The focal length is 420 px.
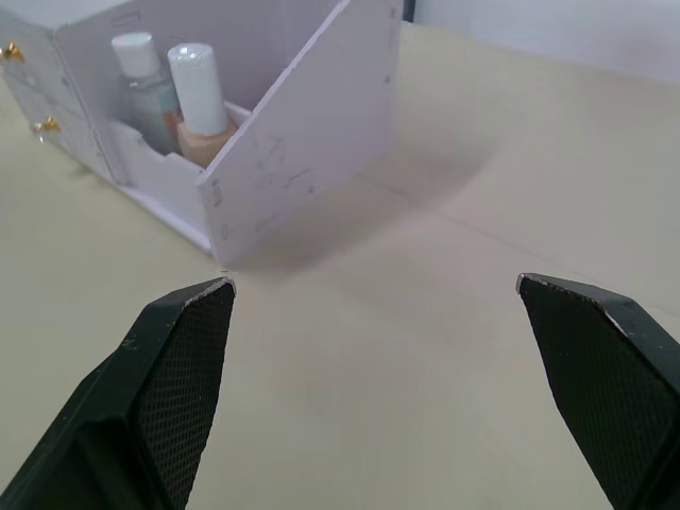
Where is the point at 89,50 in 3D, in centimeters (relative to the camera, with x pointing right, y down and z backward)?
(-15.3, -12.3, -25.1)

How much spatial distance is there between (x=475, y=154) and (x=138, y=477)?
0.365 m

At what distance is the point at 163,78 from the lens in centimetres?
26.1

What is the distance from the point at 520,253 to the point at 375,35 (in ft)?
0.577

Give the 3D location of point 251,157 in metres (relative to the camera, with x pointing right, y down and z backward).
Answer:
(-0.052, -0.055, -0.243)

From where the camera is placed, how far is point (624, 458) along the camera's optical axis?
0.212ft

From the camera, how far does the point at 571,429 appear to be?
0.079 metres

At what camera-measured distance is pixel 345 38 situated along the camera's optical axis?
25.5 centimetres

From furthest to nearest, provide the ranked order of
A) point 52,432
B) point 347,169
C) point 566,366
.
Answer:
point 347,169, point 566,366, point 52,432

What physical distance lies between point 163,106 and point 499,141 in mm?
287

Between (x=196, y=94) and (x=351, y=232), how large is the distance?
13.4 cm

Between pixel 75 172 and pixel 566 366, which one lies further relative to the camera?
pixel 75 172

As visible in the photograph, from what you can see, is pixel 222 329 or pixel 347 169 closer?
pixel 222 329

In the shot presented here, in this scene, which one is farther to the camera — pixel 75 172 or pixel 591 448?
pixel 75 172

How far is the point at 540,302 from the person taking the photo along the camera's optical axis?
9.4cm

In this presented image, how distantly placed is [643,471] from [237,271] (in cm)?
23.9

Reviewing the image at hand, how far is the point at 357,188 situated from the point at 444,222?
7.5cm

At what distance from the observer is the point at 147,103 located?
263 mm

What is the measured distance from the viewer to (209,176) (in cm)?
22.7

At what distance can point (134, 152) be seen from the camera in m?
0.270

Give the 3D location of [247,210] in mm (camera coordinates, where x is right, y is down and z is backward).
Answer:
(-59, -26, -263)

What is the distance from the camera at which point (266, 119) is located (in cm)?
23.7

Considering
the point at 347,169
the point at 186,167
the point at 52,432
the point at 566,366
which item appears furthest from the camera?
the point at 347,169
